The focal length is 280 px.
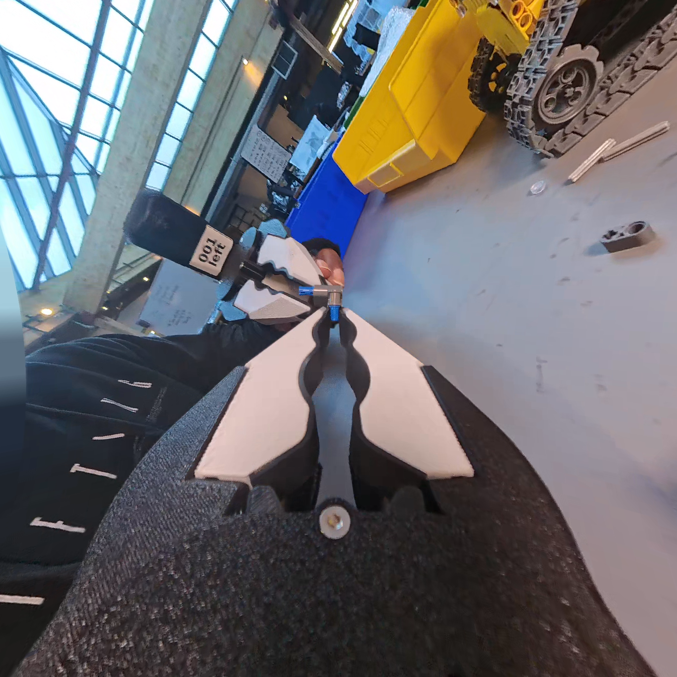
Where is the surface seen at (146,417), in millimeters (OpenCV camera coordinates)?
(-218, 89, 322)

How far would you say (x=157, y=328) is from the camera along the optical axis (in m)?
2.85

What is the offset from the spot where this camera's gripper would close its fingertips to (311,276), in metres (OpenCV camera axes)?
(-0.017, -0.023, 0.019)

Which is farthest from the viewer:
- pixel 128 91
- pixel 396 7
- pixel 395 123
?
pixel 128 91

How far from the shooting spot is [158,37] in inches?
144.11

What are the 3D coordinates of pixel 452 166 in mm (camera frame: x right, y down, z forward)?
(125, -188, 311)

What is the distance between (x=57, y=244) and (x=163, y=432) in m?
6.84

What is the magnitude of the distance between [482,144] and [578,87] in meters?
0.12

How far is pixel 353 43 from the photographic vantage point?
12.678ft

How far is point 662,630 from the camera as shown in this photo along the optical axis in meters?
0.07

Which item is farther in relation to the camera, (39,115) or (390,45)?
(39,115)

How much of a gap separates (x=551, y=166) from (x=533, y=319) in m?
0.12

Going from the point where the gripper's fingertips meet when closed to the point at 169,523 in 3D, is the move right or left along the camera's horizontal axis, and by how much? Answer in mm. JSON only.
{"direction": "left", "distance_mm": 33}

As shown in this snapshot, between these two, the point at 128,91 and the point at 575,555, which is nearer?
the point at 575,555

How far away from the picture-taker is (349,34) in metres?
3.70

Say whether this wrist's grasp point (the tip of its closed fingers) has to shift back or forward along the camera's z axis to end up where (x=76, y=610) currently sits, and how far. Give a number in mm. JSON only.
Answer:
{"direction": "back", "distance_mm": 108}

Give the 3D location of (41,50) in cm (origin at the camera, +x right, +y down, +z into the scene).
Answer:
(-406.5, -394.0, 388.2)

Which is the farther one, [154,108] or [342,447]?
[154,108]

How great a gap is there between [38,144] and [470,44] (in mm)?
6799

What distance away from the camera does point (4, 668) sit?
16.0 cm

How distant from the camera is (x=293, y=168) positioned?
2.89 metres

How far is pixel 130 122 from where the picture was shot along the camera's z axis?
399.6 centimetres

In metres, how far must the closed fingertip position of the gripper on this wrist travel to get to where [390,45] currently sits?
0.66

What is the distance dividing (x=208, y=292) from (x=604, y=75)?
10.081 ft

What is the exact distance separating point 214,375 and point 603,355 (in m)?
0.44

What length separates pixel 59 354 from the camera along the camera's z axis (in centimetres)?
35.2

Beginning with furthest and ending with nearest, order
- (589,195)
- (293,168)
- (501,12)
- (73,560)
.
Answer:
(293,168)
(73,560)
(501,12)
(589,195)
